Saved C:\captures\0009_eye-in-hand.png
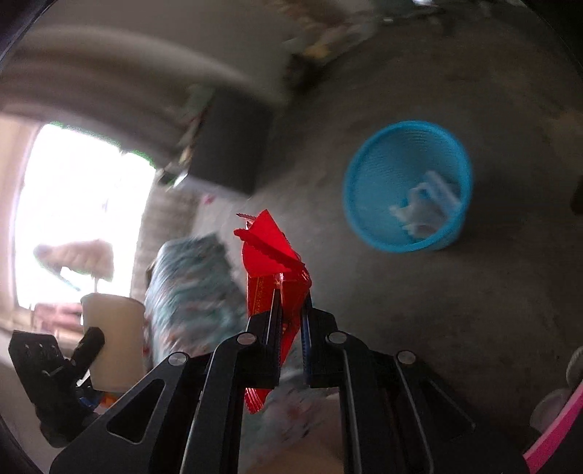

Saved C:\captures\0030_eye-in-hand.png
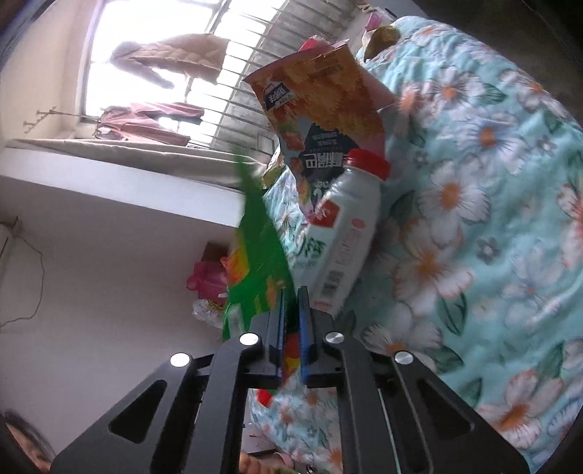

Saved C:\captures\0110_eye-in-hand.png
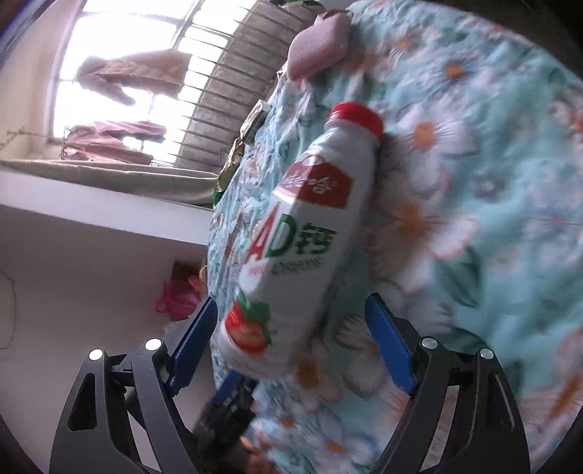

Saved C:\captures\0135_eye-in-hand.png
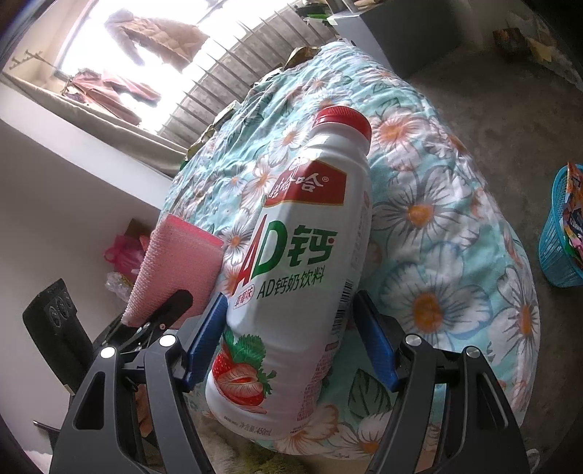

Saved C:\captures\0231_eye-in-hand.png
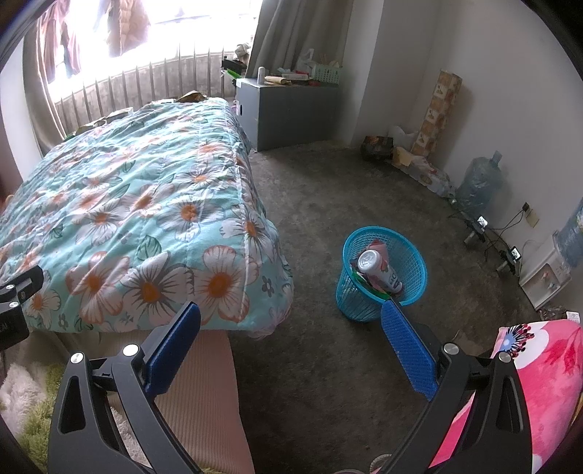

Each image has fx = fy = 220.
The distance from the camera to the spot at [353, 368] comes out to 0.57m.
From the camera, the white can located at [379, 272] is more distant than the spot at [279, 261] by 0.27m.
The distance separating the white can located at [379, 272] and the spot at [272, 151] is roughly 1.06m.
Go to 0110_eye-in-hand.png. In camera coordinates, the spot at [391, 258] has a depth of 0.12m.
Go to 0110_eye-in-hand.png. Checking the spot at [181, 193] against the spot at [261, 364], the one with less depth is the spot at [261, 364].
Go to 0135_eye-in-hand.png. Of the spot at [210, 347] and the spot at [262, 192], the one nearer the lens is the spot at [210, 347].
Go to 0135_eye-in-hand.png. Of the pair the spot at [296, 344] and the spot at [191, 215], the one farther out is the spot at [191, 215].
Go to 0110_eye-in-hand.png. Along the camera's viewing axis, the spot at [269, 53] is 1.54m out.
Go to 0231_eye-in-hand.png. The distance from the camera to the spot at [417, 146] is 1.35m.
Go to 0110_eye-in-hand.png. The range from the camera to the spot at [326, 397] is 0.13m.
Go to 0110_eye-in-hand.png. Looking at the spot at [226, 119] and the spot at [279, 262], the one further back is the spot at [226, 119].
